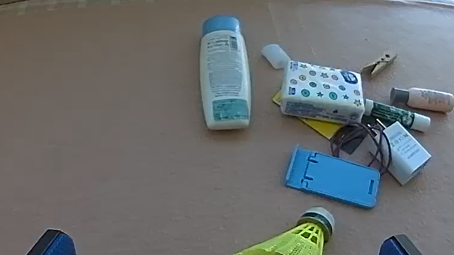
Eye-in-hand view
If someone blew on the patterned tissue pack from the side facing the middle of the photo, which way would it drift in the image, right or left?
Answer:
Right.
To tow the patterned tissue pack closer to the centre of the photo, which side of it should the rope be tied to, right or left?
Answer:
Left.
